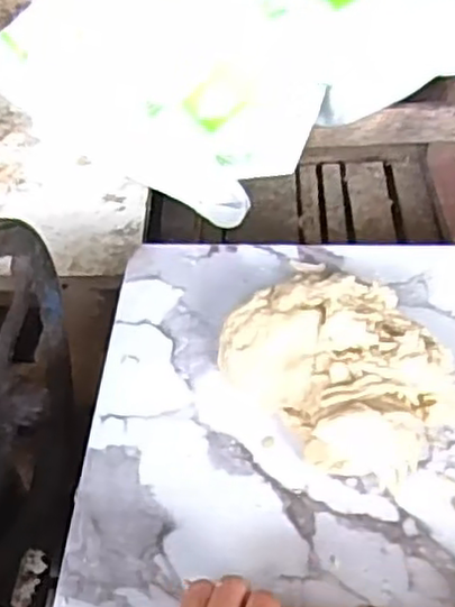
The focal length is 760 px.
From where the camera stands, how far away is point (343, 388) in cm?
47.6

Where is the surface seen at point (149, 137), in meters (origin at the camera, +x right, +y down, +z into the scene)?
(-0.107, -0.228, 1.056)

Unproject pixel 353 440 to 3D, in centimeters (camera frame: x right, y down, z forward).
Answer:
(7.5, 8.2, 45.5)

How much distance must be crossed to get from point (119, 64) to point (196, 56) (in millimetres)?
104

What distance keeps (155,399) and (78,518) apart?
0.335 feet

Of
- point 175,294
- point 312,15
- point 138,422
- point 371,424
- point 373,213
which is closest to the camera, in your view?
point 371,424

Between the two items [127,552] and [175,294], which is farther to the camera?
[175,294]

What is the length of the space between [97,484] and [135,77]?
2.267ft

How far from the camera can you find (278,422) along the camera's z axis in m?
0.514

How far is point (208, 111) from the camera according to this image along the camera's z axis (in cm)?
103.1

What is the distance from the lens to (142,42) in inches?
40.27

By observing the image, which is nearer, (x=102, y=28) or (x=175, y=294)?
(x=175, y=294)

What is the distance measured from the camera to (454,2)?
1.050 metres

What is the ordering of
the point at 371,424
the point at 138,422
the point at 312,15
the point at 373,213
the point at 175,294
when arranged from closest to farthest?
the point at 371,424
the point at 138,422
the point at 175,294
the point at 312,15
the point at 373,213

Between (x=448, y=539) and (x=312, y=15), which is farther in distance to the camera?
(x=312, y=15)

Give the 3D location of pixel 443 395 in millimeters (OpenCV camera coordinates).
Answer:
(146, 63, 522)

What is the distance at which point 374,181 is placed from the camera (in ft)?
4.181

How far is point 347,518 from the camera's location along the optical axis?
0.471 meters

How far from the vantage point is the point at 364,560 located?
45.2 cm

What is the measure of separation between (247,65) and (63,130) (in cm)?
27.4

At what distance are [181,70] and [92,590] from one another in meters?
0.759

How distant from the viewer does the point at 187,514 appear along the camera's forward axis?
1.565 feet

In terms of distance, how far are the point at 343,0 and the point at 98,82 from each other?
33.5cm
